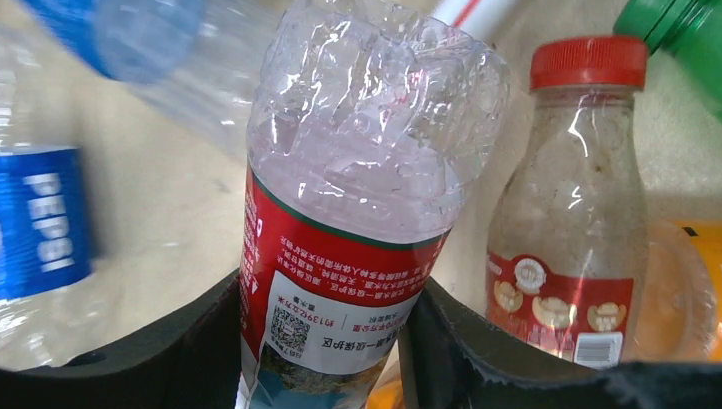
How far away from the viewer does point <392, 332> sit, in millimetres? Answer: 105 mm
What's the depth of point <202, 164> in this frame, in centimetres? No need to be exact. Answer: 24 cm
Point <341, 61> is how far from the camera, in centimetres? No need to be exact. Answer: 8 cm
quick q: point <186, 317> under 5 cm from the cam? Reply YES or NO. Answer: NO
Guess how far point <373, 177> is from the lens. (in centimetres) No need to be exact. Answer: 8 cm
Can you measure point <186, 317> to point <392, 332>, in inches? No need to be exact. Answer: 2 in
